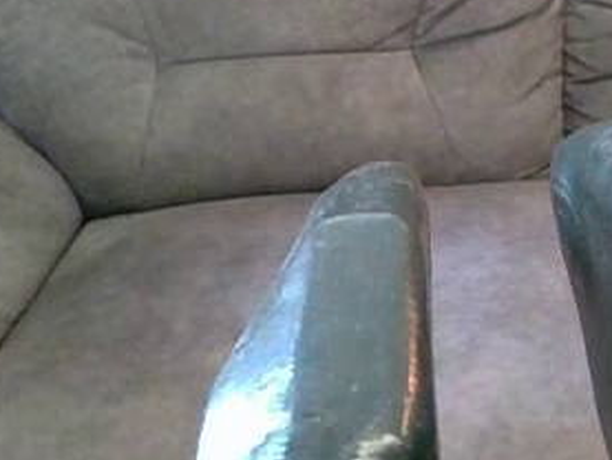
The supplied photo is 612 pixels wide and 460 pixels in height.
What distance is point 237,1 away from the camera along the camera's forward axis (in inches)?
29.99

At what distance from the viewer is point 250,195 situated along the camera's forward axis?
0.788 m

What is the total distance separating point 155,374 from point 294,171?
0.284 m

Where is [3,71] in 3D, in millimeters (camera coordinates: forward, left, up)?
(771, 252, 133)

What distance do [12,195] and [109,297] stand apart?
146 millimetres

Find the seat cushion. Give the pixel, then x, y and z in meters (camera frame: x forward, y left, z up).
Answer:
(102, 434), at (0.507, 0.112, -0.113)

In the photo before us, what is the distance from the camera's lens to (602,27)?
0.777m

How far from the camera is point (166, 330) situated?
23.08 inches

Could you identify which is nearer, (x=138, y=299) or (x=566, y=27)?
(x=138, y=299)

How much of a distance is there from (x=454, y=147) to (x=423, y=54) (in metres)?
0.086

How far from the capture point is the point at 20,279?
2.211ft

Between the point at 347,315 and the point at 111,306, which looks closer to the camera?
the point at 347,315

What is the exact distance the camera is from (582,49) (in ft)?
2.576

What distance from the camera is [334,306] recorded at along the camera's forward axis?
6.6cm

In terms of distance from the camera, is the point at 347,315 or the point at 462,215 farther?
the point at 462,215

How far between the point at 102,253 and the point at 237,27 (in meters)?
0.220

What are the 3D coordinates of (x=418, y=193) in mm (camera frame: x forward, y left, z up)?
(86, -11, 4)

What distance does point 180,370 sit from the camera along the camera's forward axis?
545 millimetres
